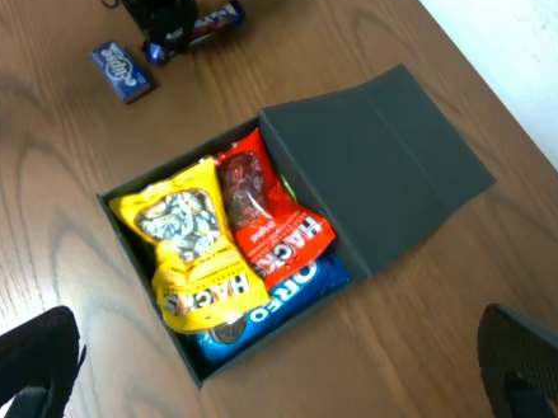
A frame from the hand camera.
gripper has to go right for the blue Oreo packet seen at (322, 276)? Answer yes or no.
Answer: Yes.
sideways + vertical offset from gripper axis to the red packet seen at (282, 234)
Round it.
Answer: Move 1 centimeter right and 14 centimeters down.
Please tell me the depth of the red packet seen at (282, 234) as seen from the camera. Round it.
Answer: I'd estimate 41 centimeters.
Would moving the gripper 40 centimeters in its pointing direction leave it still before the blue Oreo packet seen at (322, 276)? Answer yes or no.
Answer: No.
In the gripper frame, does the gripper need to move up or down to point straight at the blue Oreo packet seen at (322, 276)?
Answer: You'd move down.
